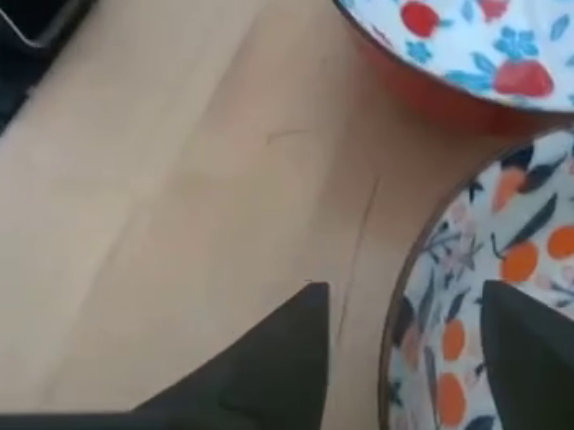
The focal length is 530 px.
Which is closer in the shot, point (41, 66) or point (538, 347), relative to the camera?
point (538, 347)

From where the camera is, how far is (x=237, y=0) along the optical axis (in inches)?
7.84

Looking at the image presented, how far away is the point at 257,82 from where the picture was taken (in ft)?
0.605

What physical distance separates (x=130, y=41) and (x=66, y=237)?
0.073 meters

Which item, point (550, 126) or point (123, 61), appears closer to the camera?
point (550, 126)

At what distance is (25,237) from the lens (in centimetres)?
16.7

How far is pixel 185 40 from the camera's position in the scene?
0.633ft

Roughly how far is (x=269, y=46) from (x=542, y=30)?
9.7 cm

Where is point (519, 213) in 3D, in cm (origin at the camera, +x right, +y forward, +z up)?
(5.4, 11.7, 0.0)

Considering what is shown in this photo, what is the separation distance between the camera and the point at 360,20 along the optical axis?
0.123m

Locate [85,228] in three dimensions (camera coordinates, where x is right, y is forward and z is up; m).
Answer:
(-0.059, 0.168, -0.004)

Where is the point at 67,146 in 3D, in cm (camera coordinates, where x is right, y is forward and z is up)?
(-6.8, 17.9, 2.2)

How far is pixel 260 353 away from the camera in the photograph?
2.86 inches

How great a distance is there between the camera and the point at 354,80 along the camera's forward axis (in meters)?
0.183

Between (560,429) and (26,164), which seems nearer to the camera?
(560,429)

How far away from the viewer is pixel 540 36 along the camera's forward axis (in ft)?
0.578

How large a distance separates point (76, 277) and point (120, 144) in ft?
0.144

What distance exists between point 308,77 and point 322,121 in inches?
0.73

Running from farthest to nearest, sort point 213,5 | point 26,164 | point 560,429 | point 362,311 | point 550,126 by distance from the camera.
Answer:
point 213,5 > point 26,164 > point 362,311 > point 550,126 > point 560,429

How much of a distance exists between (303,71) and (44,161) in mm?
88

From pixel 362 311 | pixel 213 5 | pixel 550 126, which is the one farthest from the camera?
pixel 213 5

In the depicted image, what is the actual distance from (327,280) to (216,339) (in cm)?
3.5

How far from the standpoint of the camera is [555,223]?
121 millimetres
